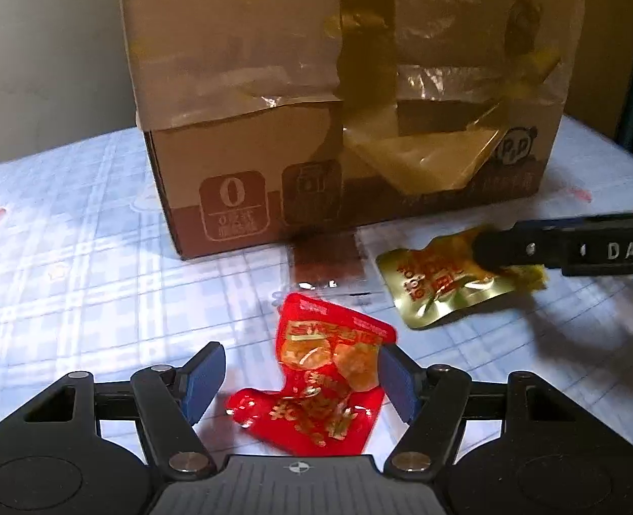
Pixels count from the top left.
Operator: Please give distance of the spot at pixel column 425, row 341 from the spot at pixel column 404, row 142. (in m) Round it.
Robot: I'd say 0.10m.
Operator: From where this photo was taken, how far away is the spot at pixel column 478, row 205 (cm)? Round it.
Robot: Looks like 28cm.
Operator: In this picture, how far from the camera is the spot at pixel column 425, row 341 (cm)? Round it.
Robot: That's 19cm.
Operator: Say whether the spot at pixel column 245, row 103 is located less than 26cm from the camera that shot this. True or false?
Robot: True.
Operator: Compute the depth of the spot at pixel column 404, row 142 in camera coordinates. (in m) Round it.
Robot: About 0.18m.
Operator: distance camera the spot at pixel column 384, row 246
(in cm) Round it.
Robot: 25cm from the camera.
